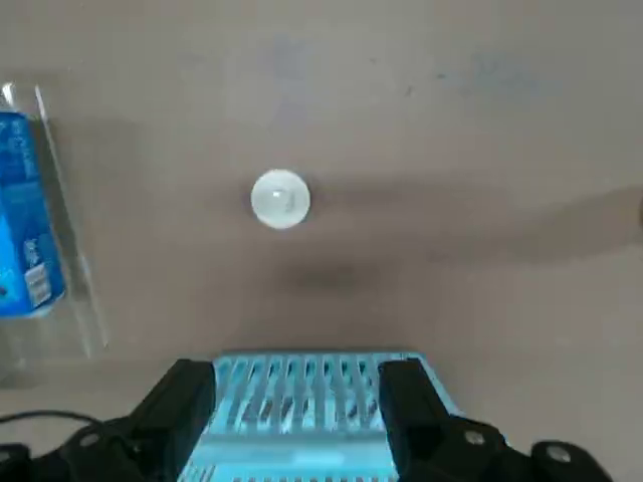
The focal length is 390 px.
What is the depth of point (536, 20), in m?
0.358
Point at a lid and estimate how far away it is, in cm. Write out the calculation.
Pixel: (281, 198)
Opposite edges: (250, 199), (310, 199)
Size in the image = 310 - 250 = 60 px
Real size: about 6.2 cm
Depth = focal length * real size / size in the image = 390 * 6.2 / 60 = 40.3 cm
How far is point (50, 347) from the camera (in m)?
0.450
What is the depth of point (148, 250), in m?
0.418
